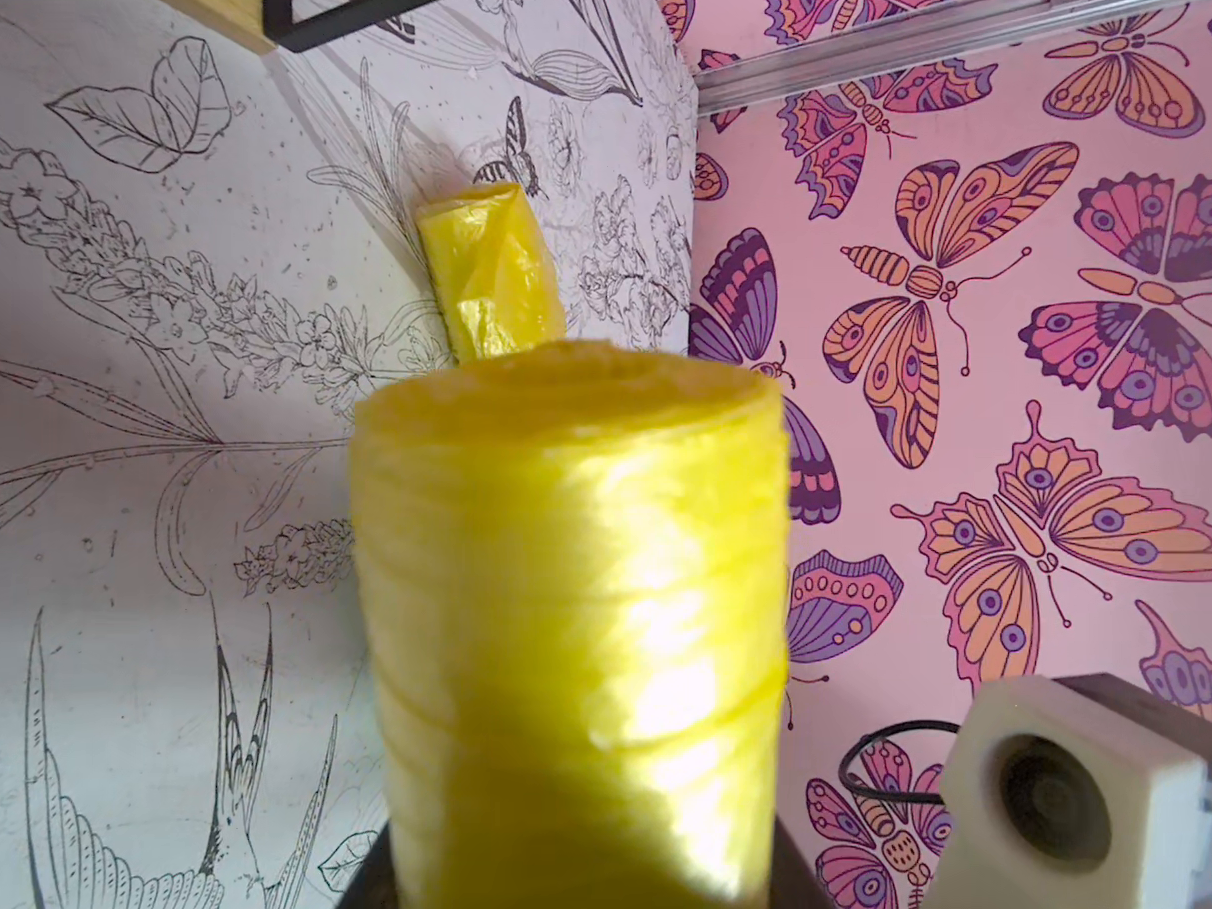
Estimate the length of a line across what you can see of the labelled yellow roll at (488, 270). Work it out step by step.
Physical size ≈ 6.1 cm
Endpoints: (435, 286), (549, 254)
Size in the image = sqrt((549 - 435)^2 + (286 - 254)^2) = 118 px
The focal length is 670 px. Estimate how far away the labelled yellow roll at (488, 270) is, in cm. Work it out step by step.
Depth = focal length * physical size / size in the image = 670 * 6.1 / 118 = 34.6 cm
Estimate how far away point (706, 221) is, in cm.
83.3
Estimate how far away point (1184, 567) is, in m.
0.567
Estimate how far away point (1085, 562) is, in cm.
59.8
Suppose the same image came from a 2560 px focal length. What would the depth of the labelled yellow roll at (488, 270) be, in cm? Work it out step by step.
Depth = focal length * physical size / size in the image = 2560 * 6.1 / 118 = 132.3 cm
